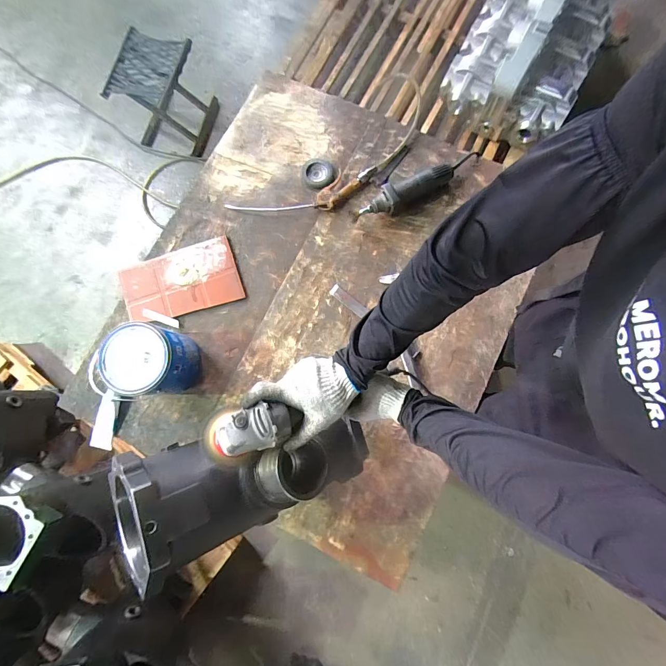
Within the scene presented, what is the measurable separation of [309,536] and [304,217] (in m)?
0.79

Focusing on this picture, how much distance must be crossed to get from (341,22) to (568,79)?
0.92m

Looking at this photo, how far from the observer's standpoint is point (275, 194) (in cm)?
95.0

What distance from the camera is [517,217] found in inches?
11.64

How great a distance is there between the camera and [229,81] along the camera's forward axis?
1.65m

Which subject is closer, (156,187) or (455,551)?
(455,551)

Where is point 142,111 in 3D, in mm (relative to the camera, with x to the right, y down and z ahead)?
(-847, -985, 1545)

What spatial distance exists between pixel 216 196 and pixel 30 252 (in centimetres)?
112.0

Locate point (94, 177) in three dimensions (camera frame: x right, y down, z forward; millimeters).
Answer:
(-1085, -706, 1583)

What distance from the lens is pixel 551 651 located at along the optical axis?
1145 millimetres

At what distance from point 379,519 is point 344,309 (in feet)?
1.66

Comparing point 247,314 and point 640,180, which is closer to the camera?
point 640,180

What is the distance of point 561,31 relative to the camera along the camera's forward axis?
1081 mm

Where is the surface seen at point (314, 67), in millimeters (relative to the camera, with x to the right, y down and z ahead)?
(-78, -1112, 1446)

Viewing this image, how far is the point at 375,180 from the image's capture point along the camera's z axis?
91.6 centimetres

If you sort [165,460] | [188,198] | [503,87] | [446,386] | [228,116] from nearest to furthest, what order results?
[165,460], [446,386], [188,198], [503,87], [228,116]

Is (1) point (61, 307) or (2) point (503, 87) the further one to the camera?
(1) point (61, 307)

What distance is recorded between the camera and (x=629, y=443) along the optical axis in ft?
0.95

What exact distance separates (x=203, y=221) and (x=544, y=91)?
1.18 meters

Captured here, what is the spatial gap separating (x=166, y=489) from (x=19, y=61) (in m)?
2.60

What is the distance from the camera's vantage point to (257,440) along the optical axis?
1.507 feet

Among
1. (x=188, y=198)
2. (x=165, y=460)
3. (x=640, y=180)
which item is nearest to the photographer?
(x=640, y=180)

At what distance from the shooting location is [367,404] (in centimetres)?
51.1
